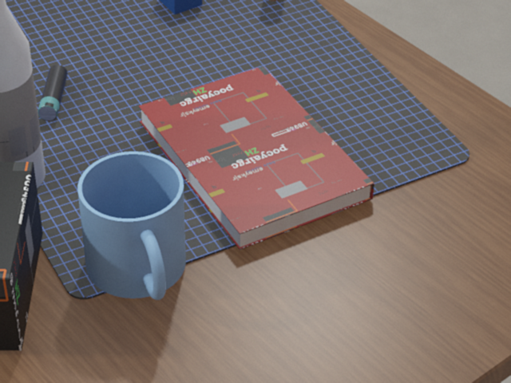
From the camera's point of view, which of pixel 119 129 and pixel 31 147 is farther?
pixel 119 129

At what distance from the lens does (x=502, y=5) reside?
2.952 meters

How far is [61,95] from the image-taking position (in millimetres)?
1205

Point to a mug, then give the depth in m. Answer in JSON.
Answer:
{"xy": [138, 242], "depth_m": 0.985}

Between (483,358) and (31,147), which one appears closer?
(483,358)

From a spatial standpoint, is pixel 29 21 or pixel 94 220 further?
pixel 29 21

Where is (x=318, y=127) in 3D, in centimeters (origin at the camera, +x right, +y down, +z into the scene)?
(5.7, -5.9, 116.2)

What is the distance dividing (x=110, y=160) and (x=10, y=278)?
14.4 cm

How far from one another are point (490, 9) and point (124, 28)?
1783 millimetres

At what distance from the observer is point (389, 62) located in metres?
1.275

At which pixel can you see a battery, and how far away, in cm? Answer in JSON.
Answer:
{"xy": [53, 92], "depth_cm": 119.7}

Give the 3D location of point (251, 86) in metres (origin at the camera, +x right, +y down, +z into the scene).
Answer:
(-0.004, -0.100, 1.207)

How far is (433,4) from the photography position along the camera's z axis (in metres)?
2.953

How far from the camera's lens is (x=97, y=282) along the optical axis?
1032mm

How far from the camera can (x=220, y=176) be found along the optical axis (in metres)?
1.109

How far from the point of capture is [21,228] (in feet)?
3.205

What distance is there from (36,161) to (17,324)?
7.59 inches

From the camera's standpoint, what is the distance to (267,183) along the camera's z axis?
1104mm

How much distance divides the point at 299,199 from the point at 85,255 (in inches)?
7.47
